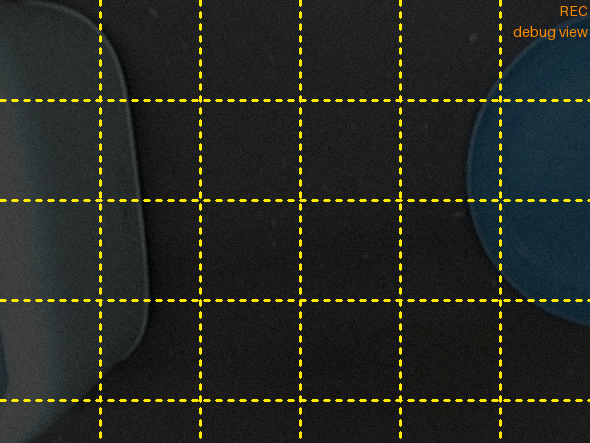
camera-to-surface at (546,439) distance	22.6 inches.
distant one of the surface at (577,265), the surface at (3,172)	The surface at (577,265).
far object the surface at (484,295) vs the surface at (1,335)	The surface at (484,295).
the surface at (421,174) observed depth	21.6 inches.
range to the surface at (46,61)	17.9 inches.
